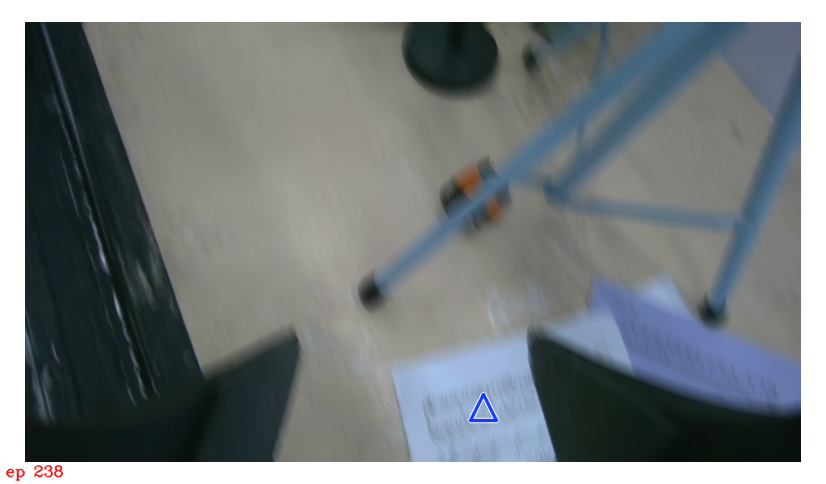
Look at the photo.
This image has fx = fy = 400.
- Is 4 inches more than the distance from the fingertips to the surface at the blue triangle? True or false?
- false
